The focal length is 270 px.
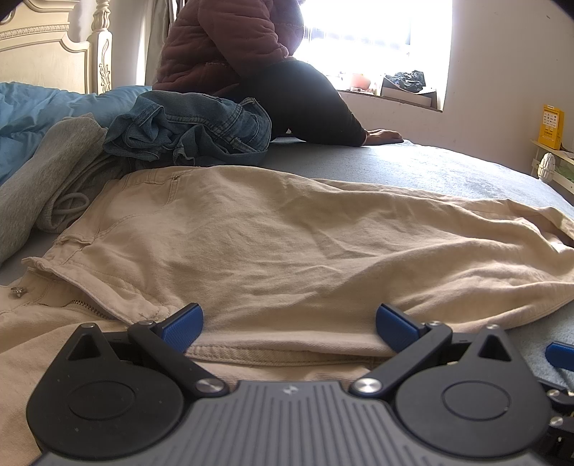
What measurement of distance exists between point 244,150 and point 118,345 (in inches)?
13.23

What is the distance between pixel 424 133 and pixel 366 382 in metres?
1.662

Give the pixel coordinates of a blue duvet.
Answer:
[32, 111]

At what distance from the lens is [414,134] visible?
54.31 inches

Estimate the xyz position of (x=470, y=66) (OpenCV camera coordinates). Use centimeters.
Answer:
(108.7, -107.6, 108.2)

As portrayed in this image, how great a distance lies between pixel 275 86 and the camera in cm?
49.4

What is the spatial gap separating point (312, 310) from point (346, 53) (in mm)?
2034

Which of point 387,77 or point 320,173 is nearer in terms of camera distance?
point 320,173

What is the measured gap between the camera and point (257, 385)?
2.38 inches

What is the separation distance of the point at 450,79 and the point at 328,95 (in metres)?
1.254

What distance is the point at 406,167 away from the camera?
0.409m

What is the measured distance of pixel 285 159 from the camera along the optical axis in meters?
0.412

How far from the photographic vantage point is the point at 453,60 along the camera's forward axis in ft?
3.590

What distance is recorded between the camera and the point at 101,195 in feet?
0.858

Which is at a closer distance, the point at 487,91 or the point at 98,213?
the point at 98,213

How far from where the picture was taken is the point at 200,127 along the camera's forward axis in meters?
0.303

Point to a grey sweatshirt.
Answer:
(47, 172)

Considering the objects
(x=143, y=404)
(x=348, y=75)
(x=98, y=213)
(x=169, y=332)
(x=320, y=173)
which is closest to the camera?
(x=143, y=404)

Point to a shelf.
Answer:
[553,151]

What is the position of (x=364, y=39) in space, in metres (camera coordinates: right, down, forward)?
(0.525, -1.488, 1.477)

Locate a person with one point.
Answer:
(251, 72)
